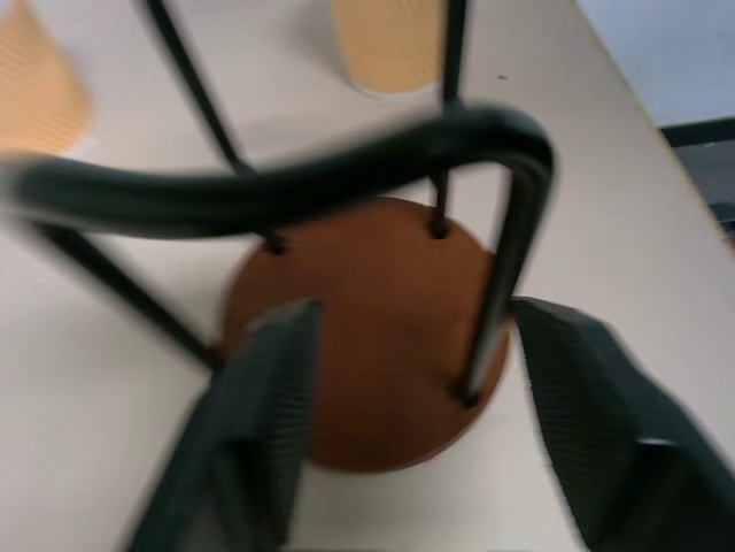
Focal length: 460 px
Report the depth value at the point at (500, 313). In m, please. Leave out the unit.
0.10
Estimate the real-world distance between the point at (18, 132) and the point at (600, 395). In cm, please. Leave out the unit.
26
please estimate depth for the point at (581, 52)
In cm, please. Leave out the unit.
24
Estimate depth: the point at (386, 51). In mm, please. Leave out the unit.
214
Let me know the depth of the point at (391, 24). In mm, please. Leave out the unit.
201
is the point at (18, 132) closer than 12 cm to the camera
no
